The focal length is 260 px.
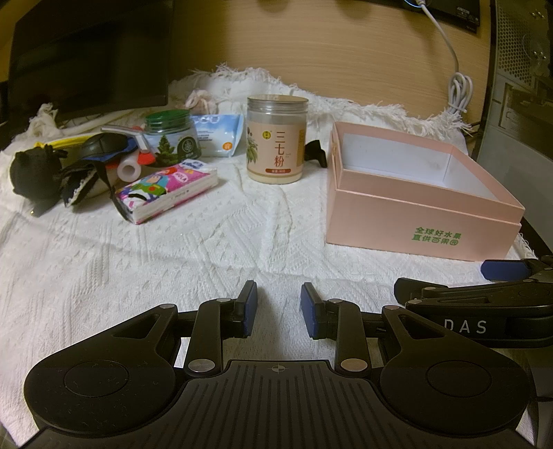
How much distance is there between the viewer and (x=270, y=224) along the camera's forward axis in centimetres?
24.0

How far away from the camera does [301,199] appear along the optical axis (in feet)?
0.934

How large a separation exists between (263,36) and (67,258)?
0.474 meters

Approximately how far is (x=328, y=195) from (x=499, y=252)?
197mm

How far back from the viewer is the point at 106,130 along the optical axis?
259 mm

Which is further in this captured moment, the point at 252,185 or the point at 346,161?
the point at 346,161

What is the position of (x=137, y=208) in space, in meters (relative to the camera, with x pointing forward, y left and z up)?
(0.219, 0.133, 0.017)

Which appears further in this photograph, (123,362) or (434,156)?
(434,156)

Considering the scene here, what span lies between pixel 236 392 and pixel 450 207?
20.7 centimetres

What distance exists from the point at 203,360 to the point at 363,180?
0.542ft

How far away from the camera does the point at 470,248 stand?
19.6cm

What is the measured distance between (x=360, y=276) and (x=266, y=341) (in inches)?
3.50

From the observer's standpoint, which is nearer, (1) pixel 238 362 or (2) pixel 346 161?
(1) pixel 238 362

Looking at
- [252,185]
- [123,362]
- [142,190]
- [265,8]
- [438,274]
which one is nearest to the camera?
[123,362]

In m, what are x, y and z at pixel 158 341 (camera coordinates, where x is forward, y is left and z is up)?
(0.066, 0.036, -0.034)

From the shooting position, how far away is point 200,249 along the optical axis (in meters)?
0.205

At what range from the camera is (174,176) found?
0.255 metres

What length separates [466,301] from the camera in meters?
0.097

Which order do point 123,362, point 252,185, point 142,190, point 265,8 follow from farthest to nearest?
point 265,8 > point 252,185 > point 142,190 > point 123,362

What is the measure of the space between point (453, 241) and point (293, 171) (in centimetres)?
19.9

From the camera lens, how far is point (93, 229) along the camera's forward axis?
219 millimetres

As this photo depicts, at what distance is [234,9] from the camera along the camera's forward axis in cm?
37.0

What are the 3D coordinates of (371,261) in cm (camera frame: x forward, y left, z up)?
(20.3, -7.7, -2.9)
